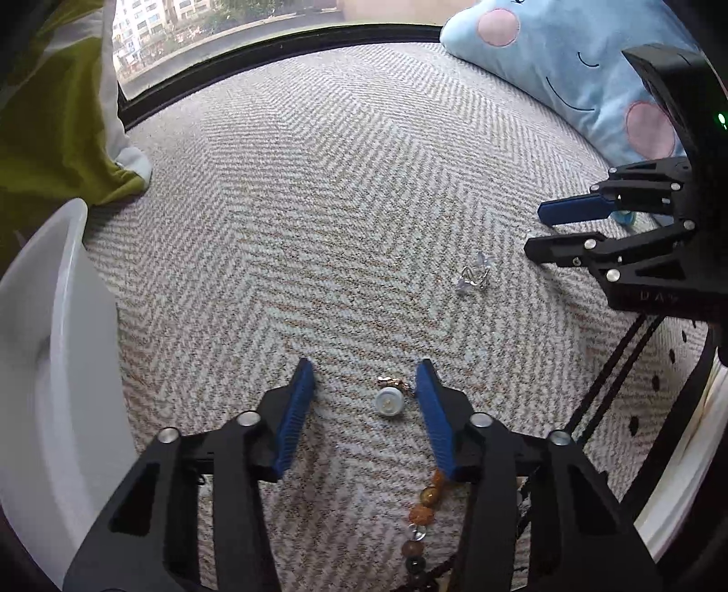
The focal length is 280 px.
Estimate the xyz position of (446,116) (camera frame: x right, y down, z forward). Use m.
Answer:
(0.080, -0.173, 0.221)

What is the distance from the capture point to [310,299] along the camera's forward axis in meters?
0.14

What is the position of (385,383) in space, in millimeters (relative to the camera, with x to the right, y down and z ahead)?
(10, 40, 126)

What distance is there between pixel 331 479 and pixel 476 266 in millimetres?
135

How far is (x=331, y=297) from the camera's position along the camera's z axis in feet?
0.47

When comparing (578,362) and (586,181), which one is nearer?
(578,362)

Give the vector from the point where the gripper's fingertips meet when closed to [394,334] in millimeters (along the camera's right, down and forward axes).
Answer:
(16, -17, 5)

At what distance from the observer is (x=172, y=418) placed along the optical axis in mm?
113

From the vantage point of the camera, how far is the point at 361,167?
0.605 feet

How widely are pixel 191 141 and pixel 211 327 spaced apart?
0.686 ft

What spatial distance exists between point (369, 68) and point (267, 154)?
0.22 m

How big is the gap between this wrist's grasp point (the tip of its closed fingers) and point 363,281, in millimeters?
46

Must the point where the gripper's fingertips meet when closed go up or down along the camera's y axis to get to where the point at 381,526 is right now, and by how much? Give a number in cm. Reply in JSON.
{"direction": "down", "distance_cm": 7.0}

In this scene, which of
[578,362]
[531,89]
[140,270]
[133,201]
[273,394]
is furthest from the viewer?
[531,89]

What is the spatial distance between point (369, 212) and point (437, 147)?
0.10 meters

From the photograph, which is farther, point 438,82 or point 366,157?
point 438,82

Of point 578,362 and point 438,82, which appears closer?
point 578,362

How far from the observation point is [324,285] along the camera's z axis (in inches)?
5.74

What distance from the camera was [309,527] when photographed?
9.5 centimetres

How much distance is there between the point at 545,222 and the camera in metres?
0.17

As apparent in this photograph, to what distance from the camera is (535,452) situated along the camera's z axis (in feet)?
0.21

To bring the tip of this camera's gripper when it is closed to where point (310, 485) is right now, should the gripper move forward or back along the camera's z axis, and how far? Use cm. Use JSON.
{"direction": "back", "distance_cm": 2.6}

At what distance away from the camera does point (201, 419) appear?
0.12 m

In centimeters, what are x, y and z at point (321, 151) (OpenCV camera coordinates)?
(-3.2, -11.1, 19.2)

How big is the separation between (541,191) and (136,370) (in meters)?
0.31

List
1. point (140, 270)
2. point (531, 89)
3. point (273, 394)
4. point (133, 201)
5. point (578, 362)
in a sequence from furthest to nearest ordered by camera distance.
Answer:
point (531, 89) > point (133, 201) > point (140, 270) > point (578, 362) > point (273, 394)

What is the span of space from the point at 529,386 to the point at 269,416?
12.5 centimetres
